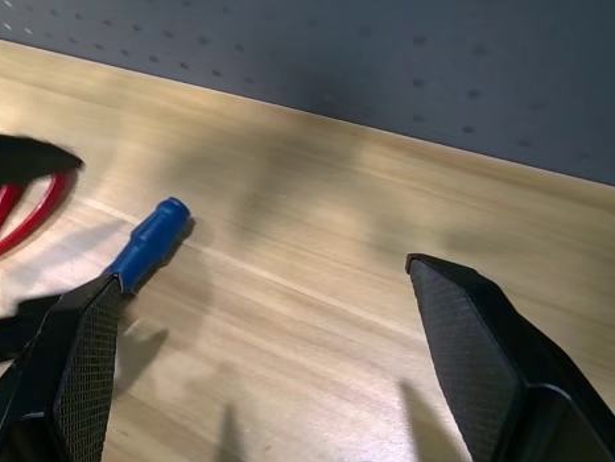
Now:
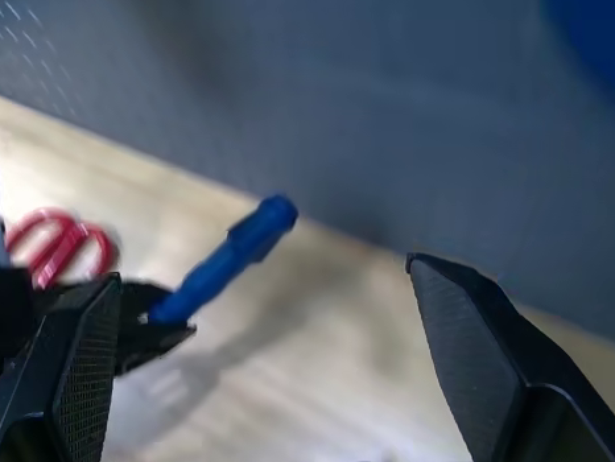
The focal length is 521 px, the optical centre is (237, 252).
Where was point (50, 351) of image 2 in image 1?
on the gripper
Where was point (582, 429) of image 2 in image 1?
on the gripper
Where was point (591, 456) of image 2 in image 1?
on the gripper
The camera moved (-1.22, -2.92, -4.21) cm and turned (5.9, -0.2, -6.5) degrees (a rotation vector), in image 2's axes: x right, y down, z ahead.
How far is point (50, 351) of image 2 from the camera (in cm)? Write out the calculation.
Match in image 1: it moves with the camera, so can't triangulate
Depth ≈ 9.2 cm
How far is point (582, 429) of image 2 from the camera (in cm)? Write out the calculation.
Match in image 1: it moves with the camera, so can't triangulate
Depth ≈ 7.2 cm
